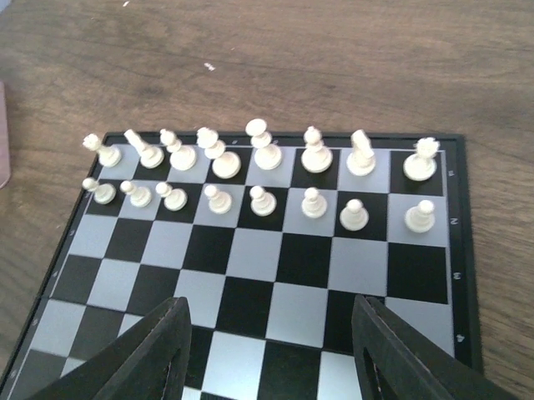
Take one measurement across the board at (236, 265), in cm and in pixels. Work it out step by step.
True size ≈ 28.0 cm
Opposite edges: (50, 266), (473, 265)
Size in pixels = √((473 - 50)² + (266 - 265)²) = 423 px
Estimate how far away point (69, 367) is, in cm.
20.2
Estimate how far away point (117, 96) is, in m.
0.328
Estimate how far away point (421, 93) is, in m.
0.248
